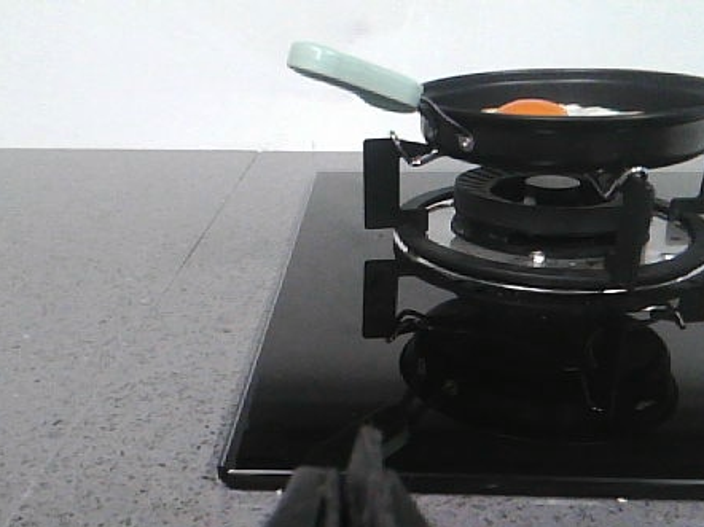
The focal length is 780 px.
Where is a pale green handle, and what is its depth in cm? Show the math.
Location: (352, 69)
Edges: (290, 53), (419, 102)
Size in pixels = √((419 − 290)² + (102 − 53)²) = 138 px
Actual size ≈ 6.2 cm
Depth = focal length × actual size ÷ size in pixels = 780 × 6.2 ÷ 138 = 35.0 cm
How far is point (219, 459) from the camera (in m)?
0.262
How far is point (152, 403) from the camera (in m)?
0.297
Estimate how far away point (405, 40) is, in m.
0.670
